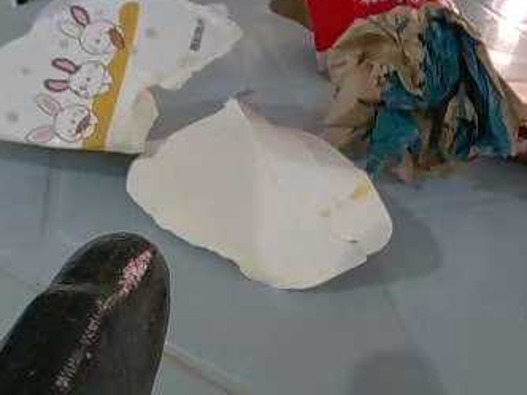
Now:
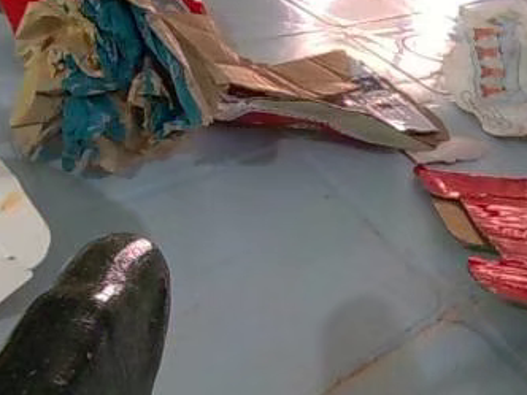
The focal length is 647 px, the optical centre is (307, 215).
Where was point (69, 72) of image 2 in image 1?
[389, 85]
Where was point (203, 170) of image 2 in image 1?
[481, 195]
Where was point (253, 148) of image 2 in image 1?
[525, 183]
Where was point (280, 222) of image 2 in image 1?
out of view
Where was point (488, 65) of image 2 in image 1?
out of view
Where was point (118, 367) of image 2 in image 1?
on the gripper
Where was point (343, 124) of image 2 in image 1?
out of view
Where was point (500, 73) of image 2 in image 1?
out of view
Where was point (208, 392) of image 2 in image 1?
out of view
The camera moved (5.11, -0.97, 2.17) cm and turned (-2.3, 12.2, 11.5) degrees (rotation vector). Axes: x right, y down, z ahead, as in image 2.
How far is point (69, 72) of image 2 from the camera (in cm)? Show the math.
Match in image 1: (389, 85)
Lens distortion: small
With the camera's turn undone = (389, 85) rotated by (2.3, -12.2, -11.5) degrees = (221, 58)
Shift in x = 221 - 69 = 152 px
Pixels from centre = 221 - 307 = -86 px
Depth = (focal length * move right - pixels from centre * move ahead) / shift = (647 * 5.11 - (-86) * 2.17) / 152 = (3306.17 - (-186.62)) / 152 = 3492.79 / 152 = 23.0 cm
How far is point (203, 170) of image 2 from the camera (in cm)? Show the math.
Match in image 1: (481, 195)
Lens distortion: small
With the camera's turn undone = (481, 195) rotated by (2.3, -12.2, -11.5) degrees = (331, 150)
Shift in x = 331 - 203 = 128 px
Pixels from centre = 331 - 307 = 24 px
Depth = (focal length * move right - pixels from centre * move ahead) / shift = (647 * 5.11 - 24 * 2.17) / 128 = (3306.17 - 52.08) / 128 = 3254.09 / 128 = 25.4 cm
